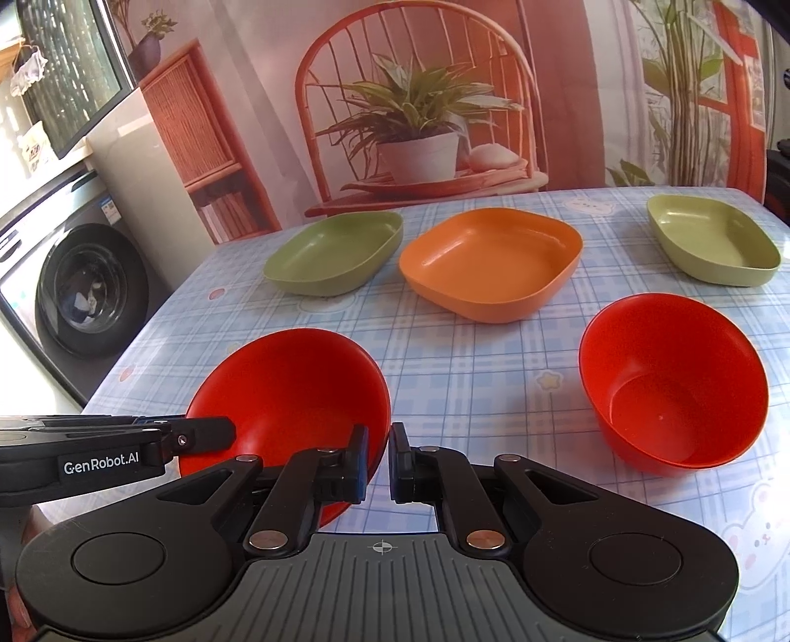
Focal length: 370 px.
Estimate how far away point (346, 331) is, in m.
0.326
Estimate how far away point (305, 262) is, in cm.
43.3
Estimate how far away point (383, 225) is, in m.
0.416
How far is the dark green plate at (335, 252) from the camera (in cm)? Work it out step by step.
Real size ≈ 15.6 cm
Opposite edges: (265, 278), (402, 235)
Size in the image = √((402 − 265)² + (278 − 235)²) = 144 px
Depth = focal length × real size ÷ size in the image = 370 × 15.6 ÷ 144 = 40.1 cm
